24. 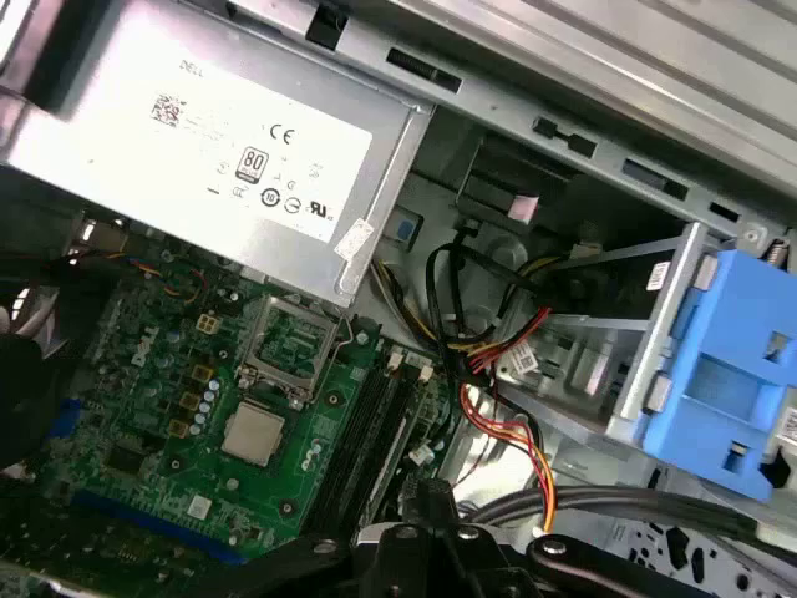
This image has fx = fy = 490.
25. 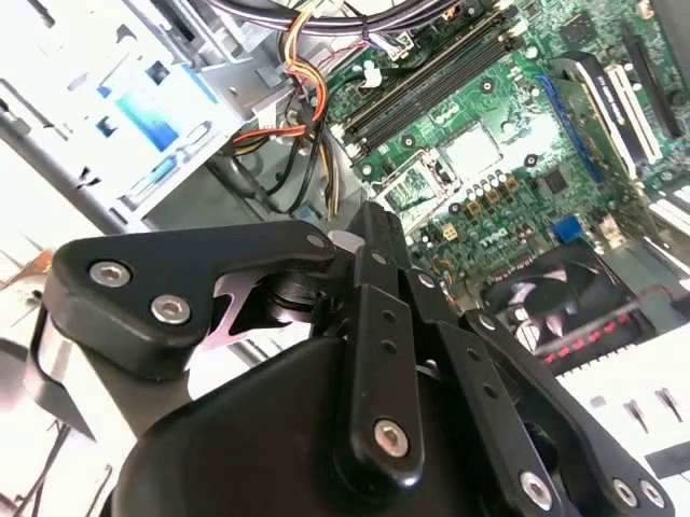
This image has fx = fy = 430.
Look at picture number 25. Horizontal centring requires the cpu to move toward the left.
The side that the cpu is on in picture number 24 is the left.
